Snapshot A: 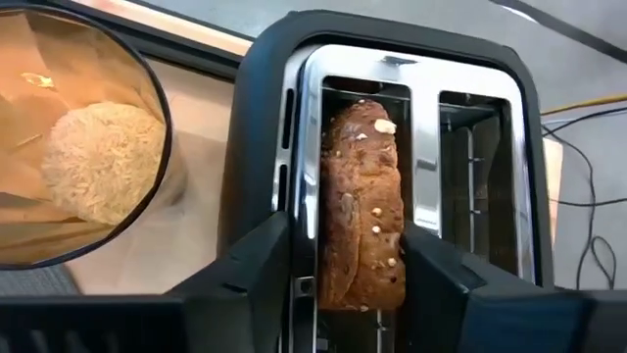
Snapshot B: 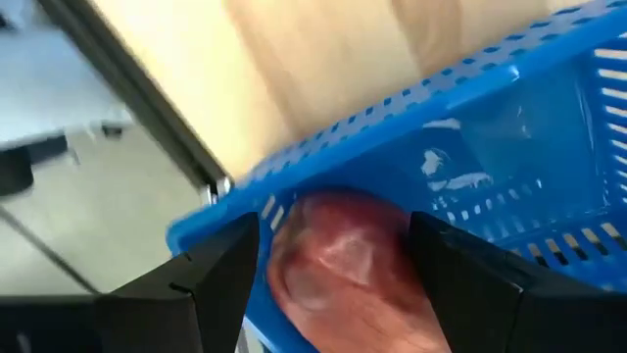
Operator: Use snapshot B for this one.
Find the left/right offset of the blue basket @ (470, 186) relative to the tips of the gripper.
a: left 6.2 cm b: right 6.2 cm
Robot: b
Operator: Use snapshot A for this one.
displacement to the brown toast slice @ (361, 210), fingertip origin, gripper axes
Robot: Right 0.4 cm, up 1.4 cm, back 1.3 cm
